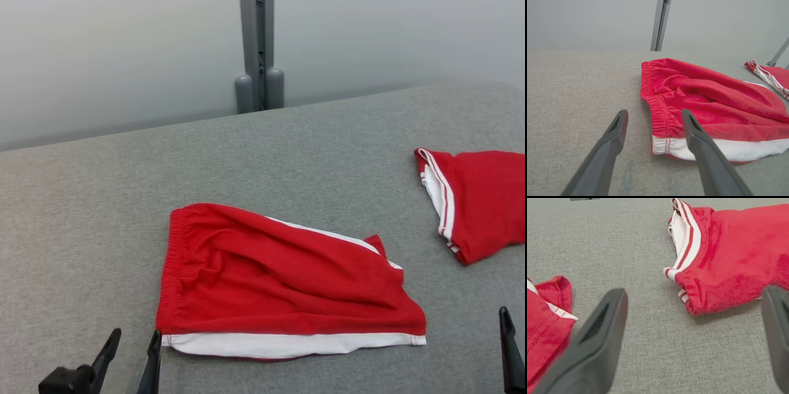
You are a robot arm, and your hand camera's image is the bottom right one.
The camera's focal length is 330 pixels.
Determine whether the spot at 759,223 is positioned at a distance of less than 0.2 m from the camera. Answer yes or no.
No.
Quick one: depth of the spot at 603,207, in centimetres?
About 45.9 cm.
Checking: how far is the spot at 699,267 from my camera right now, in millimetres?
About 281 mm.
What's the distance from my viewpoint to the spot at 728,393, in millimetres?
About 214 mm.
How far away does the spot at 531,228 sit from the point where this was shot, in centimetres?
About 40.2 cm.
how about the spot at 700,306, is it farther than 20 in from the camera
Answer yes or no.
No.
